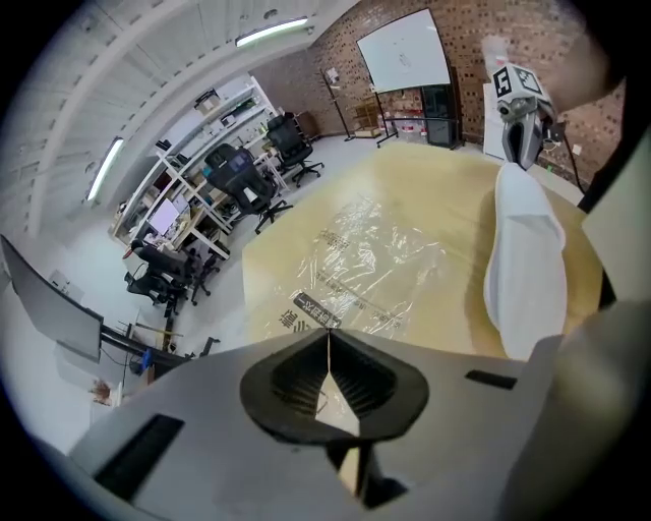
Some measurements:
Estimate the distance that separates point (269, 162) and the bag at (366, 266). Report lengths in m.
About 2.610 m
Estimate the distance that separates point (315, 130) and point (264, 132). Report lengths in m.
About 3.062 m
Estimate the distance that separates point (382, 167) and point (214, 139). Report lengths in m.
About 2.879 m
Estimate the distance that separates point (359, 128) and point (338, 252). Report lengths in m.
About 3.883 m
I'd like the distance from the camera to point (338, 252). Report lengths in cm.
About 26.1 cm
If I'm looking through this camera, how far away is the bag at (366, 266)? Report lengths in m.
About 0.222 m
